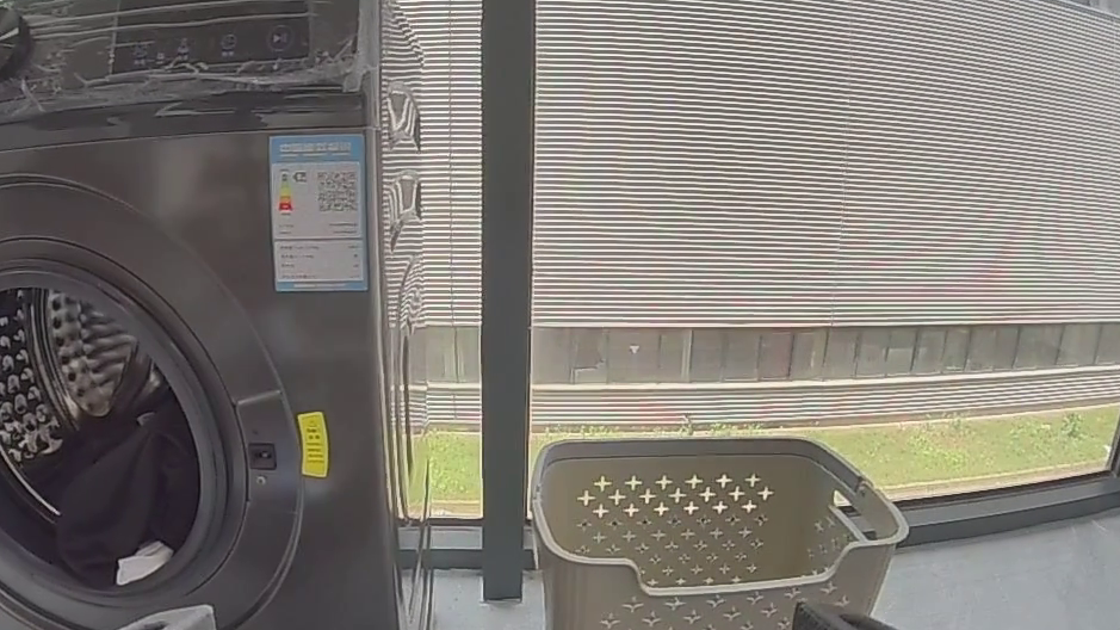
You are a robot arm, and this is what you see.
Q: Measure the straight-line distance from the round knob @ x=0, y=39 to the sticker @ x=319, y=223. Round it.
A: 11 inches.
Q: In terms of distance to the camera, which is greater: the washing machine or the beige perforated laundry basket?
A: The beige perforated laundry basket.
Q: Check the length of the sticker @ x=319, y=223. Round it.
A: 4 inches.
